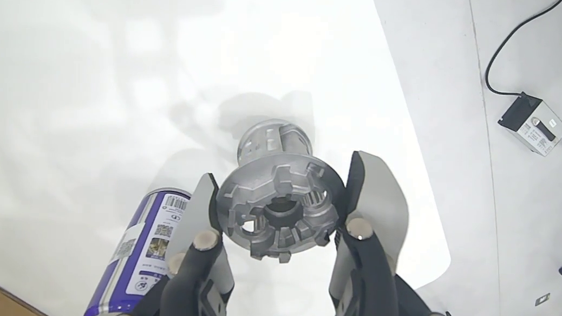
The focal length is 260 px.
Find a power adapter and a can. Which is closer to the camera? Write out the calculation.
Power adapter: pixel (530, 120), depth: about 88.8 cm
Can: pixel (136, 267), depth: about 11.5 cm
Comparison: 11.5 < 88.8
Closer: can
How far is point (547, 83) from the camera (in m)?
0.876
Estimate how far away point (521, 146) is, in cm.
101.1
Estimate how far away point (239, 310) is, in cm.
26.2
